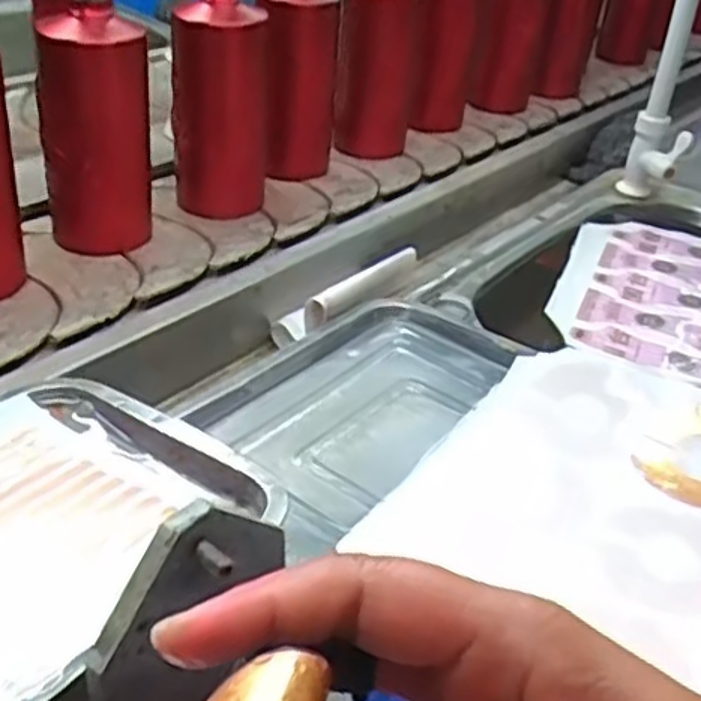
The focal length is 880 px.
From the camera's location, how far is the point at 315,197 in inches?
34.60

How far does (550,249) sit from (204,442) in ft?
1.855

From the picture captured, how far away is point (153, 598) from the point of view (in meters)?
0.325

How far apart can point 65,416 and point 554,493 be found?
0.989 feet

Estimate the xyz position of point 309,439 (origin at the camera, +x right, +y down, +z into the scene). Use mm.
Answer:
(-27, 59, 581)

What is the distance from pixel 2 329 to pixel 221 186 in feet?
0.908

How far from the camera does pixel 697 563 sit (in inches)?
19.82

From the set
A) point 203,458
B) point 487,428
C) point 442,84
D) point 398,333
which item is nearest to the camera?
point 203,458

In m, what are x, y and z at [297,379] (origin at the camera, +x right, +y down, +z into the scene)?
(-0.038, 0.021, 0.633)

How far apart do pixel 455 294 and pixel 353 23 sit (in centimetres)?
33.4

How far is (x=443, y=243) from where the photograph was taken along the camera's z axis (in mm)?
917

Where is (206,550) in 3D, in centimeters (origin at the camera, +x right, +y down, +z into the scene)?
(-5.4, 7.5, 33.1)

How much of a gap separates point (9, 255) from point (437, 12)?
0.595m

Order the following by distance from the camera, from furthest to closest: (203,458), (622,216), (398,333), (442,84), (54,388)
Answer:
(442,84), (622,216), (398,333), (54,388), (203,458)

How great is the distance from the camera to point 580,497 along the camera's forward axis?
0.547m

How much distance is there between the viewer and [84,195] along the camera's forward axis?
2.413 ft

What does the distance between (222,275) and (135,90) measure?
0.165 meters

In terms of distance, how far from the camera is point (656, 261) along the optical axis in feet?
2.906

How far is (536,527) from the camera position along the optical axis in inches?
20.82

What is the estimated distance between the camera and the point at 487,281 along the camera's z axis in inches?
32.32

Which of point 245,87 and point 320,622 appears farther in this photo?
point 245,87

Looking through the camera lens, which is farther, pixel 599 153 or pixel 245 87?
pixel 599 153

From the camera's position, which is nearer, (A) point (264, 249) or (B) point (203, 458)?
(B) point (203, 458)
